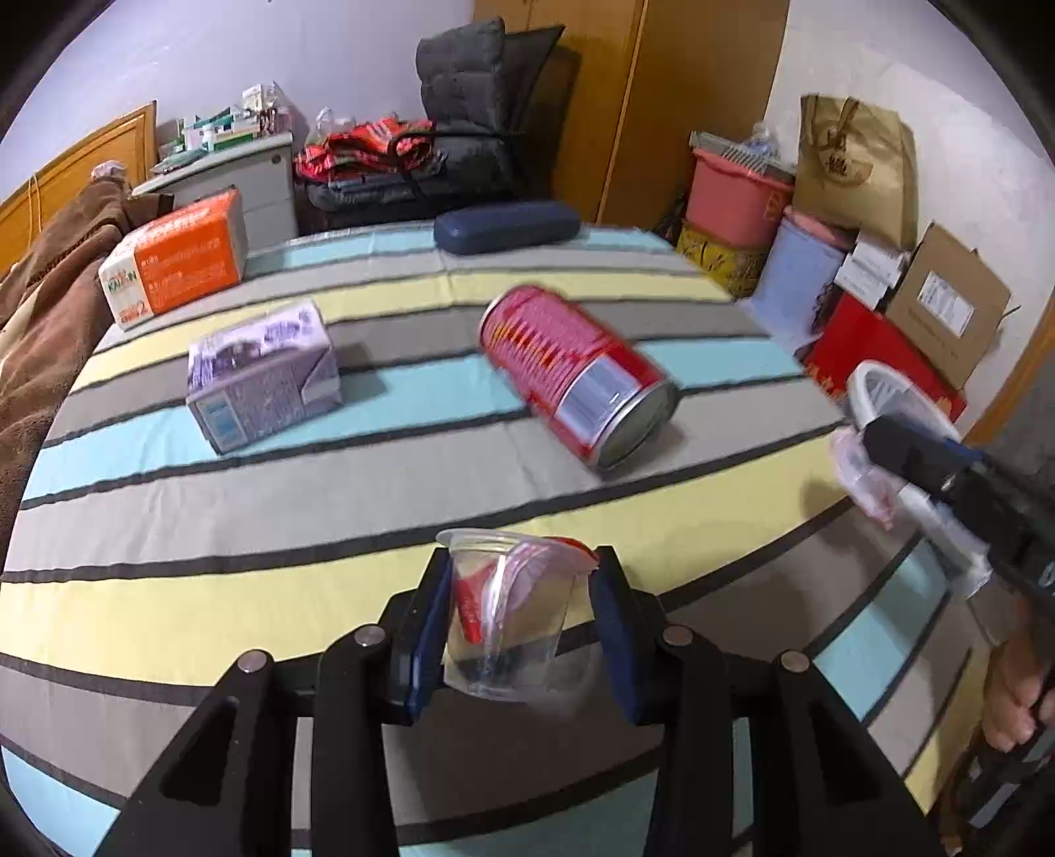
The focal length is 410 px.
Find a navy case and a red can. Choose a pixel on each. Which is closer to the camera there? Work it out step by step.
Navy case: at (507, 226), depth: about 29.7 cm
Red can: at (573, 370), depth: about 14.7 cm
Depths: 14.7 < 29.7
Closer: red can
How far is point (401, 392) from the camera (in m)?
0.188
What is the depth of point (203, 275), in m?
0.220
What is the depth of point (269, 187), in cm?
61.4
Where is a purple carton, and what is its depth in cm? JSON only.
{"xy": [264, 376], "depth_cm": 14.0}
